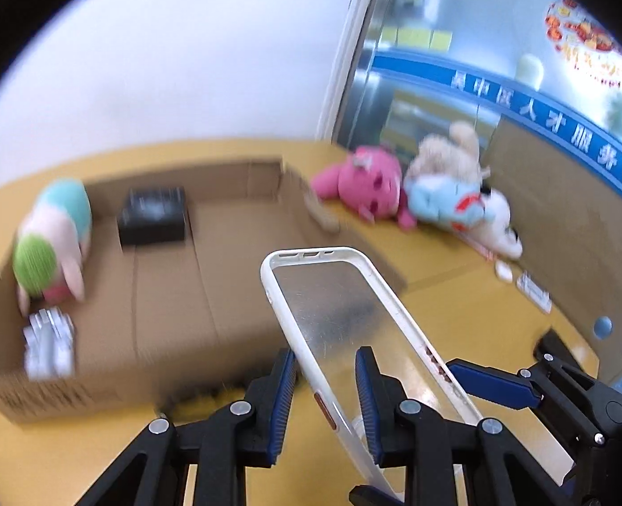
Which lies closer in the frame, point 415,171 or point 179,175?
point 179,175

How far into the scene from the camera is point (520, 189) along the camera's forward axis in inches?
20.43

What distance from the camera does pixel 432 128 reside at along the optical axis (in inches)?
28.36

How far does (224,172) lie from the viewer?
436 mm

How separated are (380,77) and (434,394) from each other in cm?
104.2

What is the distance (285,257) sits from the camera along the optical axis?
0.516 ft

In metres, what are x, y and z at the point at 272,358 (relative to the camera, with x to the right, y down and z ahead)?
(-0.032, 0.085, 0.210)

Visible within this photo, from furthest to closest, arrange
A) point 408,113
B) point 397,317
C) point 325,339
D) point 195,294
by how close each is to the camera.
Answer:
1. point 408,113
2. point 195,294
3. point 397,317
4. point 325,339

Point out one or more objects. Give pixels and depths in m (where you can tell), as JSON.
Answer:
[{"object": "small black box", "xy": [151, 216], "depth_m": 0.320}, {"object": "cardboard box", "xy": [167, 294], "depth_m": 0.278}, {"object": "pastel plush toy", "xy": [53, 250]}]

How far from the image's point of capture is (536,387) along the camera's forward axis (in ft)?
0.330

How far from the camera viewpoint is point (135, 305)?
10.07 inches

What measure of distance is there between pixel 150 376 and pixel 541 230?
2.479ft

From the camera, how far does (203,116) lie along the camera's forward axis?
30.11 inches

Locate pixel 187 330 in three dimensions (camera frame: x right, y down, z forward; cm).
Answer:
(-12.6, 7.5, 24.9)

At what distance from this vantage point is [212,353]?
0.168 meters

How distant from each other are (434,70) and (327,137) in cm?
50.8

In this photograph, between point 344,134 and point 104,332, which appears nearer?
point 104,332

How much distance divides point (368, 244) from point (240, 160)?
28.0 centimetres
